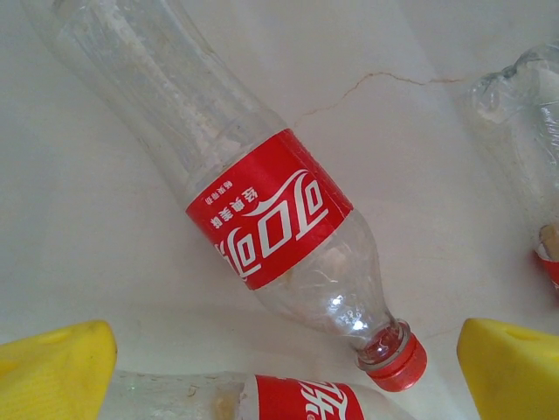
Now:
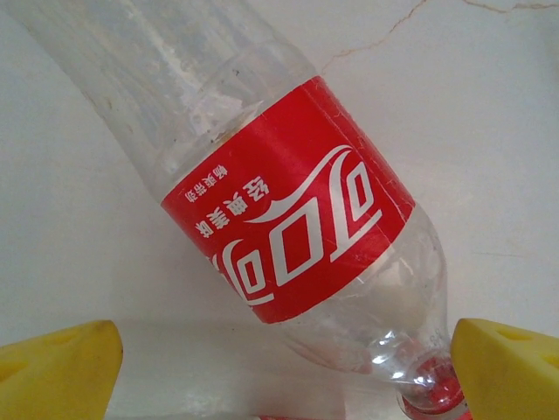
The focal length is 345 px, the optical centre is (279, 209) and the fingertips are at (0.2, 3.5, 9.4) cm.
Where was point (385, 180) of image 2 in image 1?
[331, 192]
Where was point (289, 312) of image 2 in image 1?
[270, 277]
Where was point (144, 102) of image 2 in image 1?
[180, 144]
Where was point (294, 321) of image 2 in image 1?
[274, 283]
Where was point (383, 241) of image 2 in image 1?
[329, 227]
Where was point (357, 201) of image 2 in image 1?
[312, 203]
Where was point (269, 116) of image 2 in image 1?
[257, 152]
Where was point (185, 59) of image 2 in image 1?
[206, 119]
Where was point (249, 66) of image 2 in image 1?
[245, 123]
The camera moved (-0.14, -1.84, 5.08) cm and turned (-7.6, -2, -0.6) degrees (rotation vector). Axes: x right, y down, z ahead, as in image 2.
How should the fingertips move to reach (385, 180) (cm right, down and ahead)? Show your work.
In image 1: (331, 192)
Lens distortion: small
Corrected for the turn = (331, 192) rotated by (7.6, 2, 0.6) degrees = (345, 146)
Disparity in x = 345 − 385 = -40 px
Pixels from centre = 345 − 279 = 66 px
Depth = (focal length × move right − pixels from centre × move ahead) / disparity = (345 × (-0.14) − 66 × 5.08) / (-40) = (-48.3 − 335.28) / (-40) = -383.58 / (-40) = 9.6 cm
Right of the camera = (x − centre x) × depth / focal length = (385 − 279) × 9.6 / 345 = 2.9 cm
Down from the camera = (y − centre y) × depth / focal length = (180 − 209) × 9.6 / 345 = -0.8 cm
Offset = (right, down, depth) − fingertips = (2.9, -0.8, 9.6) − (0.2, 3.5, 9.4) = (2.7, -4.3, 0.2) cm
Is that point where the fingertips would close? no
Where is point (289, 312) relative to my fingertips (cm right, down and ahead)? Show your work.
In image 1: (270, 277)
Lens distortion: small
Corrected for the turn = (270, 277) rotated by (7.6, 2, 0.6) degrees = (282, 230)
Disparity in y = 230 − 312 = -82 px
Pixels from centre = 230 − 209 = 21 px
Depth = (focal length × move down − pixels from centre × move ahead) / disparity = (345 × (-1.84) − 21 × 5.08) / (-82) = (-634.8 − 106.68) / (-82) = -741.48 / (-82) = 9.0 cm
Right of the camera = (x − centre x) × depth / focal length = (289 − 279) × 9.0 / 345 = 0.3 cm
Down from the camera = (y − centre y) × depth / focal length = (312 − 209) × 9.0 / 345 = 2.7 cm
Offset = (right, down, depth) − fingertips = (0.3, 2.7, 9.0) − (0.2, 3.5, 9.4) = (0.1, -0.8, -0.4) cm
Is that point where the fingertips would close? yes
